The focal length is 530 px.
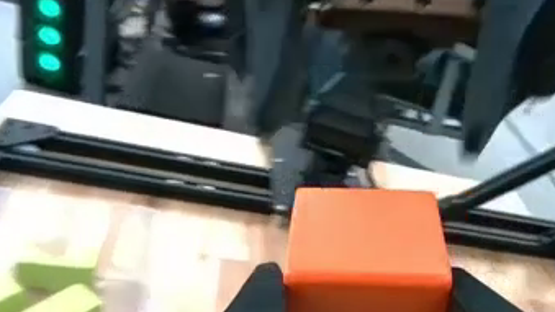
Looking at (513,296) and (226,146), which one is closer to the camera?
(513,296)

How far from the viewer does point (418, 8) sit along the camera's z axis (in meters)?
0.20

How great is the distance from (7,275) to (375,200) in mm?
463

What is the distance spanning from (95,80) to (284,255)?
1379 millimetres

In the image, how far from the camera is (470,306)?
0.08 meters

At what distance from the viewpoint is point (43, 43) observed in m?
2.54

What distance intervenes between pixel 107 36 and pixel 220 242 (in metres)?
1.32

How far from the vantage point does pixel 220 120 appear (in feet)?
7.03

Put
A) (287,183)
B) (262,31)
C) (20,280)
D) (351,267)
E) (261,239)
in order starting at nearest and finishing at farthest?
1. (351,267)
2. (262,31)
3. (20,280)
4. (261,239)
5. (287,183)

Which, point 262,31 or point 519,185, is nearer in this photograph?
point 262,31

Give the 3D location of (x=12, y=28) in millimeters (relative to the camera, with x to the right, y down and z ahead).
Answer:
(-1427, -685, 3126)

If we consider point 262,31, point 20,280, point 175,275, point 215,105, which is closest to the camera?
point 262,31

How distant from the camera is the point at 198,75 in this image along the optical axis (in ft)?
7.96

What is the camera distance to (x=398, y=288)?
0.09 metres

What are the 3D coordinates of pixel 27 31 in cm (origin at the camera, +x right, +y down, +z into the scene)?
(-109.9, -54.4, 254.1)

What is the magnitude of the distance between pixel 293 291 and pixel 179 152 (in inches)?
24.08

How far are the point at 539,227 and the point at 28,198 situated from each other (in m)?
0.67

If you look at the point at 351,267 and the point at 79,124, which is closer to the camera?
the point at 351,267

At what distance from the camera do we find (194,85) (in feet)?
7.65

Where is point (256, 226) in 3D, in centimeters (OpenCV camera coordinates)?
(-2.4, 8.4, 63.2)

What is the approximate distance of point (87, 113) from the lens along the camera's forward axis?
2.467 ft

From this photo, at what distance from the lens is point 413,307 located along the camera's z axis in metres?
0.09

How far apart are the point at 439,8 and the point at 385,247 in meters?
0.13
